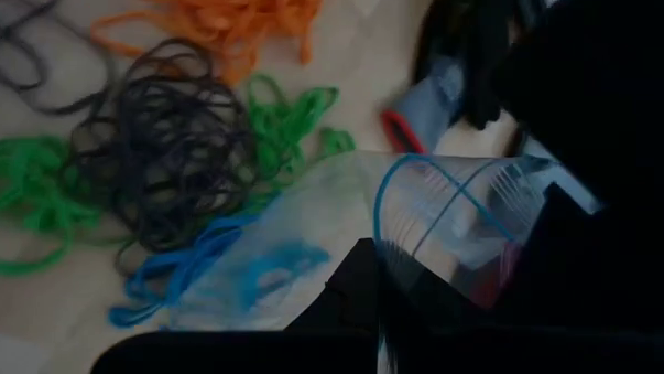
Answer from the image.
How much distance separates the camera from the spot at pixel column 387, row 114 in mm? approx. 333 mm
How much distance separates the camera from the spot at pixel column 356, row 85 in mm? approx. 319 mm
How much distance separates the camera from the spot at pixel column 423, row 105 in mm? approx. 357 mm
